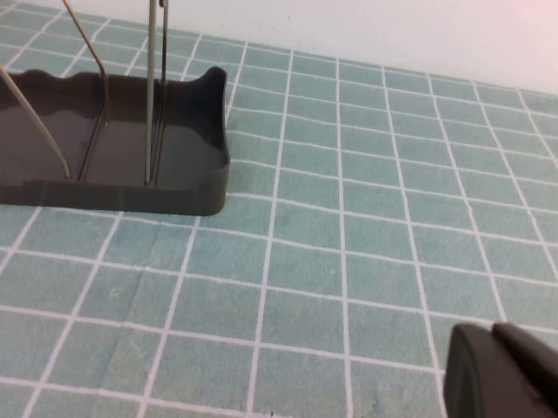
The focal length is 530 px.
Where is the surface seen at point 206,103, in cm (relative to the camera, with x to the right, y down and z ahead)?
(-5.8, -9.6, 43.5)

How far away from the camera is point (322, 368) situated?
10.86 inches

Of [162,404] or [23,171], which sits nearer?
[162,404]

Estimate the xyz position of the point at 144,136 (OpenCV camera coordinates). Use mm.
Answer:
(-101, -64, 404)

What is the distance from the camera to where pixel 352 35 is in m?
0.55

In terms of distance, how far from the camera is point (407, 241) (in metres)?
0.36

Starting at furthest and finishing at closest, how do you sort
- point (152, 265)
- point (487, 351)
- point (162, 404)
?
point (152, 265), point (162, 404), point (487, 351)

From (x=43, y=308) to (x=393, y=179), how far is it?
10.36 inches

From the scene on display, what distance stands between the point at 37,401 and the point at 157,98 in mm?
264

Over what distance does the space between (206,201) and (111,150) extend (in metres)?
0.09

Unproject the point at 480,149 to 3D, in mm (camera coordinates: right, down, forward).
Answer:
(178, -62, 466)

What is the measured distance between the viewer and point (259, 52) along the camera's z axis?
0.54 meters

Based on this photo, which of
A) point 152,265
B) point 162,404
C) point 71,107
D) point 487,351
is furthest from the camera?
point 71,107

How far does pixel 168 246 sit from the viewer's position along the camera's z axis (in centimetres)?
32.2

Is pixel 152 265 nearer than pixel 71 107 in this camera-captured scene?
Yes

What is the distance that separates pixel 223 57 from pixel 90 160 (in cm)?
20.7

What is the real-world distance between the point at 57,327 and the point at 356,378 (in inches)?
6.09

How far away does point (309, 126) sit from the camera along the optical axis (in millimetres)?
451

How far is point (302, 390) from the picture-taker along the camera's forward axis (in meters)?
0.27

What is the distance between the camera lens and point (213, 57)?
52.0 cm

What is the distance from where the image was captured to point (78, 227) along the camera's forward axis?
1.059ft

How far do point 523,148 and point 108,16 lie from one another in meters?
0.43

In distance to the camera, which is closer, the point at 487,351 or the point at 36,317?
the point at 487,351
